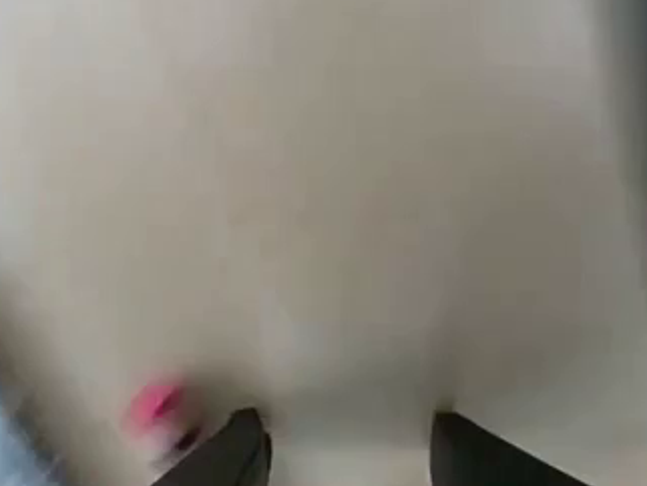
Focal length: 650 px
Q: in the tool frame, how should the end effector translate to align with the red crayon at pixel (157, 404) (inches)?
1.3 inches to the left and 0.3 inches up to line up with the red crayon at pixel (157, 404).
Where along the depth axis is the red crayon at pixel (157, 404), counting from the camera (inches)?
It's roughly 4.2 inches from the lens.
